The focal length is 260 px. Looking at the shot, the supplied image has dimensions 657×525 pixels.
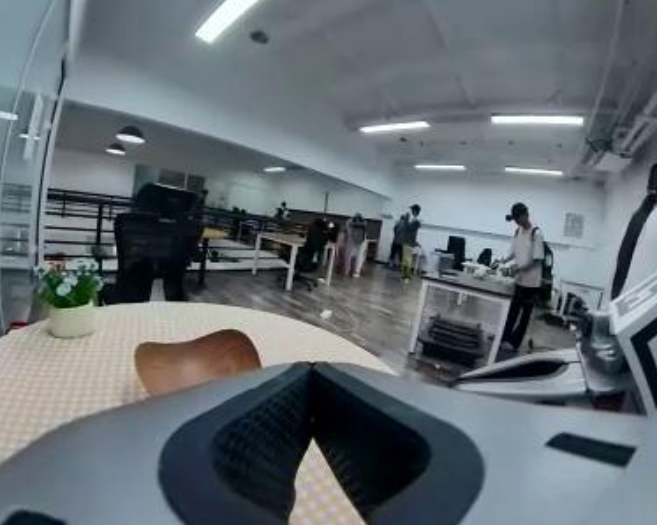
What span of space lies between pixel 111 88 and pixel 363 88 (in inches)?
154.13

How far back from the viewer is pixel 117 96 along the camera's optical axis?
7.556ft

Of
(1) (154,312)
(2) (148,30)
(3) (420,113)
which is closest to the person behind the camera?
(1) (154,312)

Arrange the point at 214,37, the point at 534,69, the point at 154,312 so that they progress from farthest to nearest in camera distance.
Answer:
the point at 534,69, the point at 214,37, the point at 154,312

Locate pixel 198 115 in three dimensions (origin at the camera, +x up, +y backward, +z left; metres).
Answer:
(2.075, -3.165, 1.842)

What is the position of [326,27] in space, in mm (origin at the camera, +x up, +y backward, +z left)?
(3058, -2708, -28)

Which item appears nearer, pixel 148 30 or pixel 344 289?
pixel 148 30

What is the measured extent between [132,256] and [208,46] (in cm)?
360.5

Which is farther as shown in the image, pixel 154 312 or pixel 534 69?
pixel 534 69

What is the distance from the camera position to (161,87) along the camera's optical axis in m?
2.672

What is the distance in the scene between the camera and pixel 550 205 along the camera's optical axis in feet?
17.069

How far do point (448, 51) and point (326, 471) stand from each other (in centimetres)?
437.5

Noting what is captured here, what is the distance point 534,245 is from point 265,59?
454.7 centimetres

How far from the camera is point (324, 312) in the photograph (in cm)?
320.8

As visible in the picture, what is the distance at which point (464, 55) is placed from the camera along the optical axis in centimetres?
285.6

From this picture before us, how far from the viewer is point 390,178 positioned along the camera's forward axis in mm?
7073

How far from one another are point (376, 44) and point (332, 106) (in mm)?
1977

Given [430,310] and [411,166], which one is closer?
[430,310]

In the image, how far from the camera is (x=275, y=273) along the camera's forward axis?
4.702 metres

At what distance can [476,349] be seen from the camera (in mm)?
2351

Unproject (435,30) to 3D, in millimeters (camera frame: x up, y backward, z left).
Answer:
(2858, -2518, -1417)

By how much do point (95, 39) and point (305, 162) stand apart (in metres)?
3.898

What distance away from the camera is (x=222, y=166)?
15.574 feet
